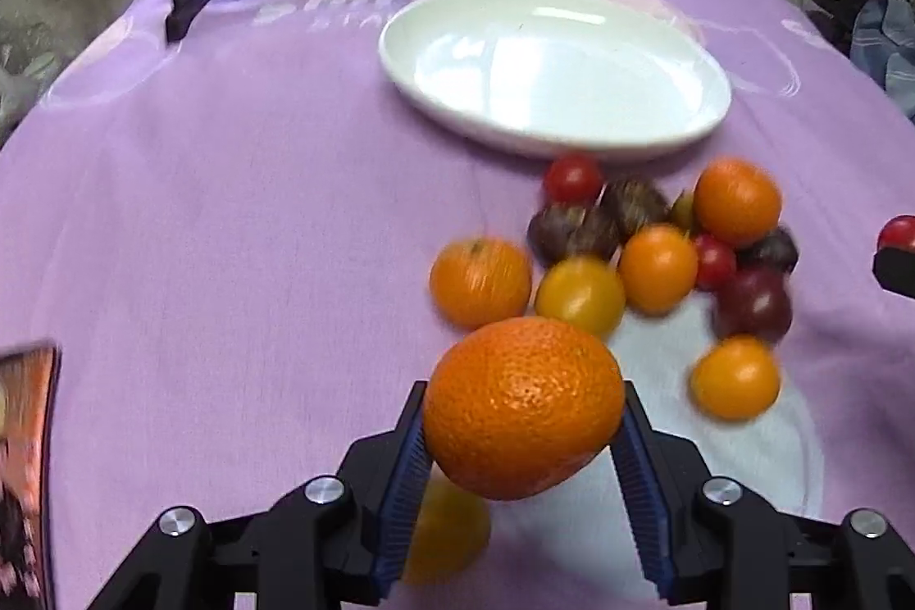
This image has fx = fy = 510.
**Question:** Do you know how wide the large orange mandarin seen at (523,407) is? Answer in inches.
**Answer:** 1.7

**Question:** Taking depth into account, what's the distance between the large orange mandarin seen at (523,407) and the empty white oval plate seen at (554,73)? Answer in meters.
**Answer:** 0.324

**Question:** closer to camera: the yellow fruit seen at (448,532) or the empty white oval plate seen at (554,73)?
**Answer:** yellow fruit

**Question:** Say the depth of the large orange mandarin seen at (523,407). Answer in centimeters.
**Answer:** 9.0

